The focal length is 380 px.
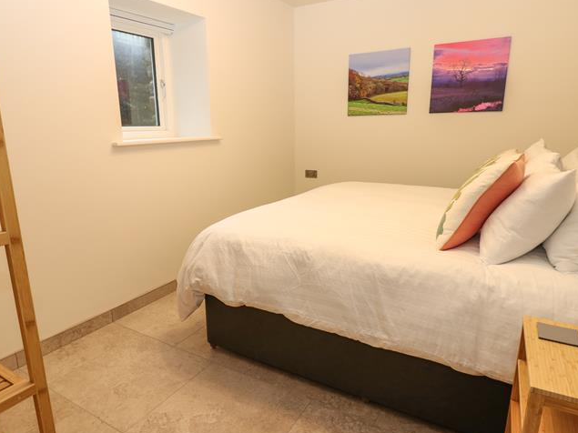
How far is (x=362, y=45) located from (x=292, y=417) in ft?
10.4

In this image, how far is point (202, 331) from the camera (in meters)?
2.23

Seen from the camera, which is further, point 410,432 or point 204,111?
point 204,111

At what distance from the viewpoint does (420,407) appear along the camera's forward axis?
151 centimetres

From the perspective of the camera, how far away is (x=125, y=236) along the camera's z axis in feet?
7.72

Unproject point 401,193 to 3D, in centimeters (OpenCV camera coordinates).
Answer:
(78, -16, 273)

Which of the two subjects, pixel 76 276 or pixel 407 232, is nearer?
pixel 407 232

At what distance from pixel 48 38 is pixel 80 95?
295 millimetres

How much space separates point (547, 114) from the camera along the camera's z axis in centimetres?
307

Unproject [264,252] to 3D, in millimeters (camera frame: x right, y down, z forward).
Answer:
(-109, 155, 1655)

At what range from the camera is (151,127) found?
2.85 metres

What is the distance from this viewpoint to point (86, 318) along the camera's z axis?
2177mm

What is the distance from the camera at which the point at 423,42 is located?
331 cm

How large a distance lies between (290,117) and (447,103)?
147 centimetres

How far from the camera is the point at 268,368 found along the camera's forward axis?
190 centimetres

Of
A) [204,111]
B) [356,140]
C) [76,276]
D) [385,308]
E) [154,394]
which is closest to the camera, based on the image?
[385,308]

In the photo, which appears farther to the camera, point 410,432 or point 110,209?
point 110,209

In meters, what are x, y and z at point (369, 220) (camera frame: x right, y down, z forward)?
(0.40, 0.02, 1.96)

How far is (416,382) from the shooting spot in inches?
58.6

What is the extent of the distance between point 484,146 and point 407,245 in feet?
7.18

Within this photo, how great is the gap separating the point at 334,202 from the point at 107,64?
155 cm

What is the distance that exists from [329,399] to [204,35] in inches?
98.2

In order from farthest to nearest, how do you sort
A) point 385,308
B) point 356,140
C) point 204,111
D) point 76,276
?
1. point 356,140
2. point 204,111
3. point 76,276
4. point 385,308
